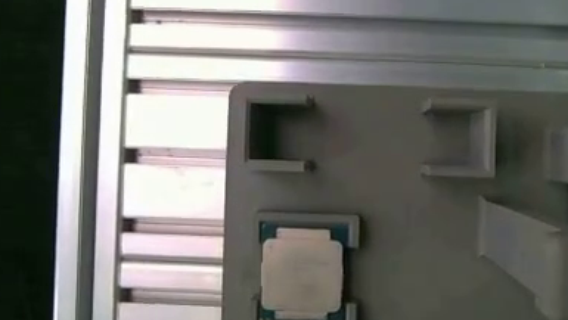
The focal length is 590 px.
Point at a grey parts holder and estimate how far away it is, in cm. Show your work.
Position in the image: (553, 258)
Edge pixels: (541, 312), (565, 227)
Size in the image = sqrt((565 - 541)**2 + (312 - 227)**2) = 88 px
Real size ~ 3.0 cm
Distance from the camera = focal length * real size / size in the image = 590 * 3.0 / 88 = 20.1 cm
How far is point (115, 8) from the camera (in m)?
0.335
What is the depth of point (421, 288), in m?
0.326
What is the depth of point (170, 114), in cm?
33.5
